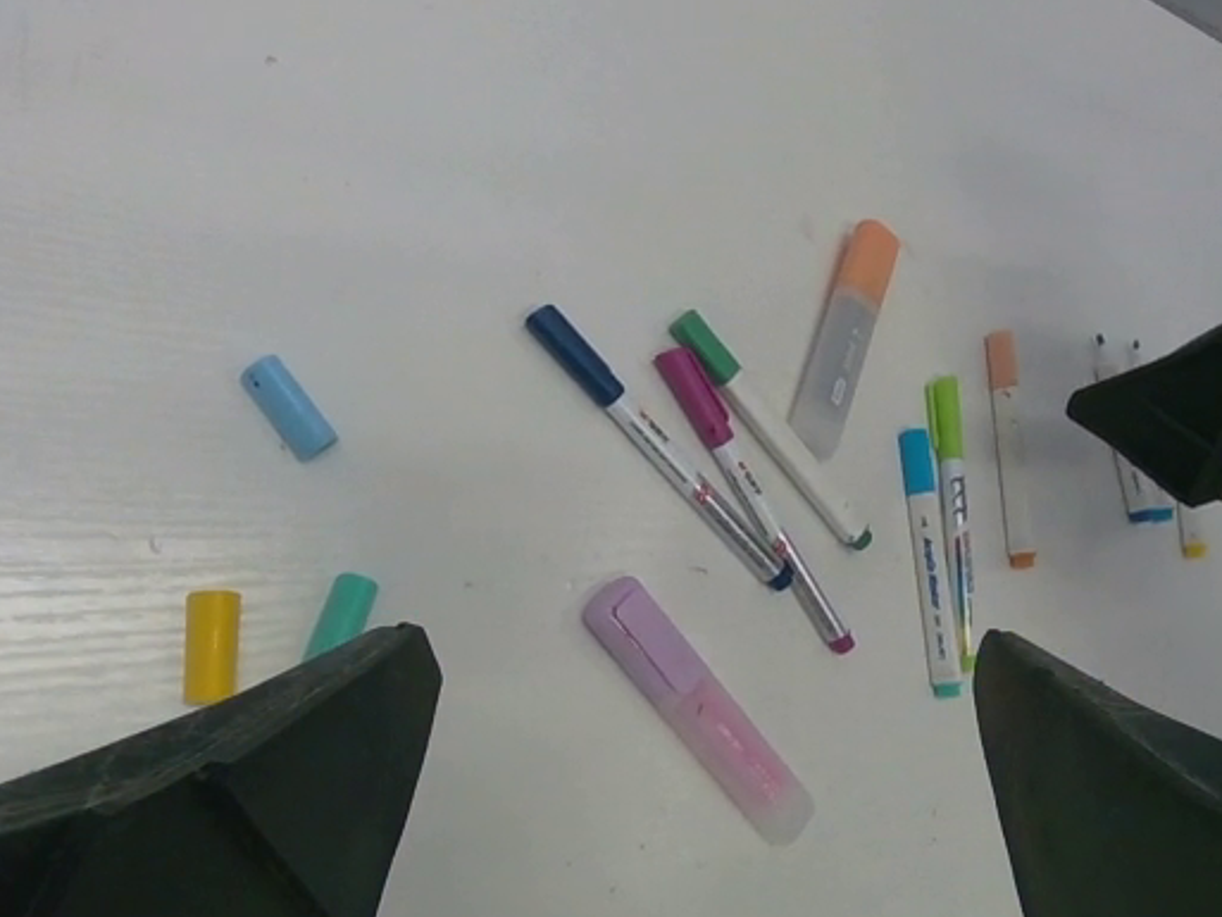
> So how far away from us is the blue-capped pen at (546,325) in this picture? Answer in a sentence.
The z-distance from the camera to the blue-capped pen at (546,325) is 12.7 inches.
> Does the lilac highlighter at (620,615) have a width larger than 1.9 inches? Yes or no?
no
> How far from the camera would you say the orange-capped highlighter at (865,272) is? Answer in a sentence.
From where the picture was taken, the orange-capped highlighter at (865,272) is about 16.2 inches away.
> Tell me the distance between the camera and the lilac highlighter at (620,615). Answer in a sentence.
The z-distance from the camera to the lilac highlighter at (620,615) is 12.3 inches.
